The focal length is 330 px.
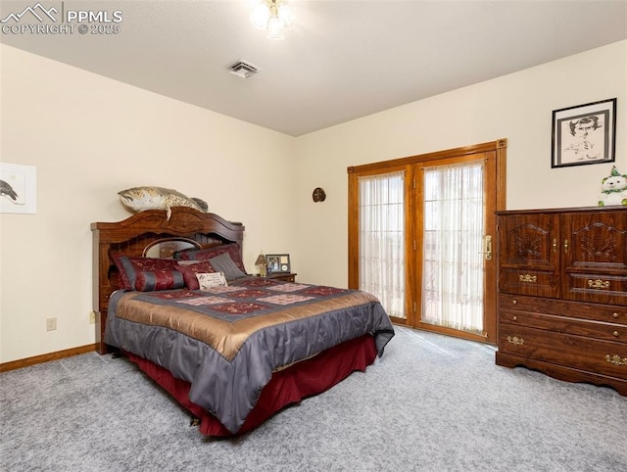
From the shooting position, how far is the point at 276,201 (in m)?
5.04

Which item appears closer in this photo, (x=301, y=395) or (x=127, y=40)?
(x=301, y=395)

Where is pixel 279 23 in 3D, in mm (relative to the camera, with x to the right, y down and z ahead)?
(-217, -1363, 2115)

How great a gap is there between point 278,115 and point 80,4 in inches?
91.8

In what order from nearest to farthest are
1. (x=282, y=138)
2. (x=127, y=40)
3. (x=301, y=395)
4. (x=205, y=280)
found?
(x=301, y=395) < (x=127, y=40) < (x=205, y=280) < (x=282, y=138)

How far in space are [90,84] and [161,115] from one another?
692 mm

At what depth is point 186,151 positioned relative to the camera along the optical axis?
12.9ft

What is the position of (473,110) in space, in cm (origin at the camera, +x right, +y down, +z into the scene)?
(170, -133, 348)

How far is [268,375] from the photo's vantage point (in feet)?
5.98

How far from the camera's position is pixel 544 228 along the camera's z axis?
265 centimetres

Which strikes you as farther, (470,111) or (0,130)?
(470,111)

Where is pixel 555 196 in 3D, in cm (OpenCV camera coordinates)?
(221, -36, 300)

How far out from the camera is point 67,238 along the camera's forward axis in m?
3.06

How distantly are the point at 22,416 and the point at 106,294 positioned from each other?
3.88 feet

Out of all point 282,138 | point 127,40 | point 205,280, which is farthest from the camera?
point 282,138

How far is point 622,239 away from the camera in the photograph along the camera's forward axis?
2.35m

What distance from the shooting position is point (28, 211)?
2.84m

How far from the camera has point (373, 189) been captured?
433 cm

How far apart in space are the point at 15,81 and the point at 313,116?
2991mm

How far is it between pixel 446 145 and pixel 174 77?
295cm

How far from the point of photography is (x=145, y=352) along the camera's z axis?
238 cm

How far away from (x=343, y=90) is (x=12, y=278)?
355cm
